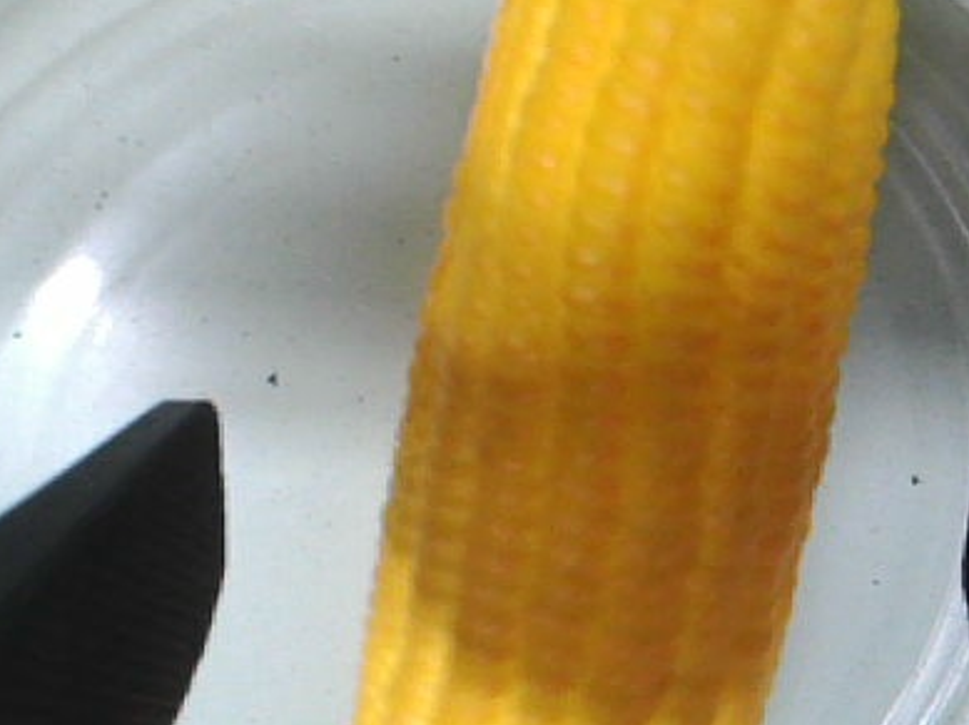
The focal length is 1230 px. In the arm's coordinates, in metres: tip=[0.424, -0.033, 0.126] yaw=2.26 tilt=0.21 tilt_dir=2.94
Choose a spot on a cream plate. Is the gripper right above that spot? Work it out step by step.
Cream plate: pixel (138, 150)
Spot straight below the gripper: (610, 489)
Gap right in the picture ~ -0.053 m
Gap up in the picture ~ 0.023 m
Picture right, in the arm's axes = (cos(yaw), sin(yaw)) = (cos(2.26), sin(2.26)) = (-0.636, 0.772)
Picture up, in the arm's axes = (-sin(yaw), cos(yaw)) = (-0.772, -0.636)
Move = gap right * picture right + gap up * picture up = -0.053 * (-0.636, 0.772) + 0.023 * (-0.772, -0.636) = (0.016, -0.056) m
Goal = tip + move = (0.424, -0.033) + (0.016, -0.056) = (0.440, -0.089) m
Length of the move = sqrt(0.016**2 + (-0.056)**2) = 0.058 m
Lined up (within 0.02 m)? 0.058 >= 0.02, so no
